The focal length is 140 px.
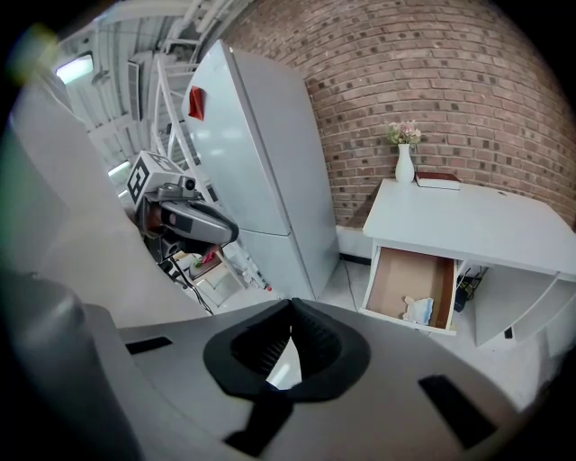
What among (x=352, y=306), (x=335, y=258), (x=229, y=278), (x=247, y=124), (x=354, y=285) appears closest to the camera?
(x=247, y=124)

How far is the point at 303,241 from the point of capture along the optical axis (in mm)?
770

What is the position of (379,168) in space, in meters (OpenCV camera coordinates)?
(0.586, -0.411, 0.748)

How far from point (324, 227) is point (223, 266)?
3.171 feet

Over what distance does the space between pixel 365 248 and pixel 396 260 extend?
644mm

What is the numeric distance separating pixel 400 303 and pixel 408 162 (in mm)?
703

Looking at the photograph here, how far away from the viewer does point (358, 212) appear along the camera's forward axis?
101.4cm

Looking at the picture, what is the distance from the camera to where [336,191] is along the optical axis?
40.84 inches

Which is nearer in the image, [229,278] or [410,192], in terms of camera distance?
[410,192]

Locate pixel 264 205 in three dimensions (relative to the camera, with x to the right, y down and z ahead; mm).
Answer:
(-115, -120, 613)

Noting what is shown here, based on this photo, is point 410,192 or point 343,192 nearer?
point 410,192

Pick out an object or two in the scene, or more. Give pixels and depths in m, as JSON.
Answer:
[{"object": "tall grey fridge", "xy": [262, 162], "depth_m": 0.480}, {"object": "white vase", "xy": [404, 162], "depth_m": 0.562}]

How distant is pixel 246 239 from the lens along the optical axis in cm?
96.2

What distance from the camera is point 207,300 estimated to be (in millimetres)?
1340

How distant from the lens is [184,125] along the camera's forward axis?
61.4cm

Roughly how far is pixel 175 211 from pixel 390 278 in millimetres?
704

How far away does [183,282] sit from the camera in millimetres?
1674

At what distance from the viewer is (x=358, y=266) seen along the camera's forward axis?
120.4cm
